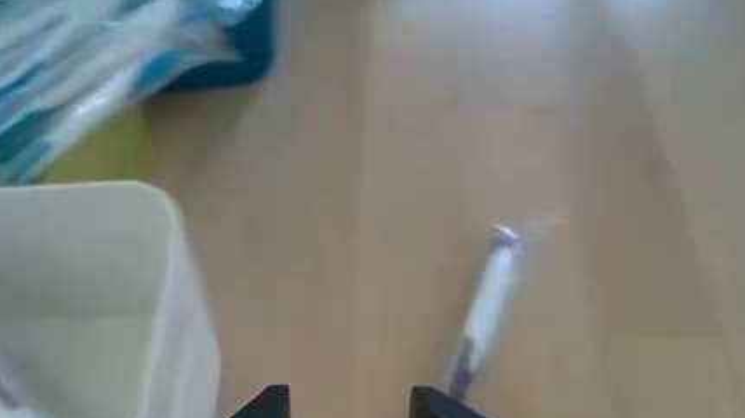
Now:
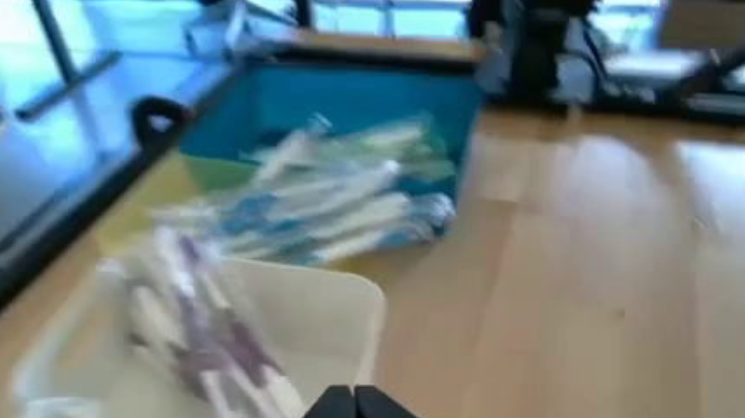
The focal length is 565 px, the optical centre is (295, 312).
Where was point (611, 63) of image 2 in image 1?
out of view
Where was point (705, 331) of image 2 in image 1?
[671, 108]
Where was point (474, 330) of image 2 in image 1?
[352, 195]
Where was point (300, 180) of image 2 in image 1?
[5, 19]
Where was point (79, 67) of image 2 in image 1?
out of view
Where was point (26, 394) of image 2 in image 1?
out of view
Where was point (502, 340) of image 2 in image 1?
[396, 200]
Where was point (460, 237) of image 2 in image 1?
[301, 61]
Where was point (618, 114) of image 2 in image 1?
out of view
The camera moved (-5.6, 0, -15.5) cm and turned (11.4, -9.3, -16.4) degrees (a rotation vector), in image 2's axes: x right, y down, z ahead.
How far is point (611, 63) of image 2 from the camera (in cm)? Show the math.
Same point in image 1: out of view, so can't triangulate
Depth by eye ≈ 65.4 cm
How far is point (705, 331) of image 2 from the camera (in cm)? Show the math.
Same point in image 1: (671, 108)
Lens distortion: small
Corrected for the turn = (671, 108) rotated by (-11.4, 9.3, 16.4) degrees = (836, 345)
Parallax in x = 836 − 705 = 131 px
Pixels from centre = 836 − 295 = 541 px
Depth = (focal length × move right − pixels from centre × move ahead) / parallax = (565 × (-5.6) − 541 × (-15.5)) / 131 = (-3164 − (-8385.5)) / 131 = 5221.5 / 131 = 39.9 cm
